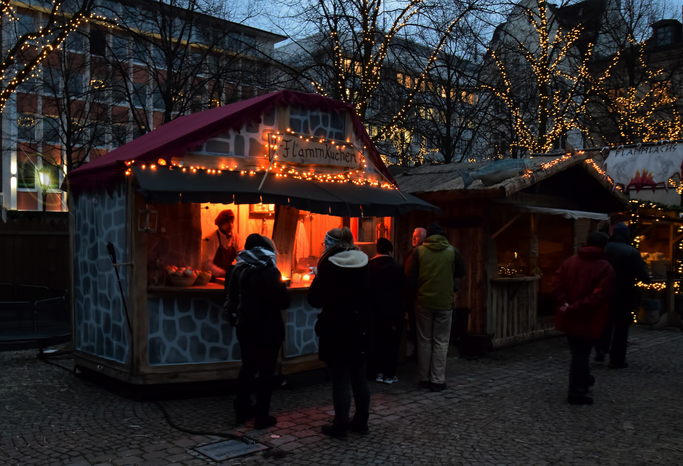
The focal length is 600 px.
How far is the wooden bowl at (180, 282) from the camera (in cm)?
663.7
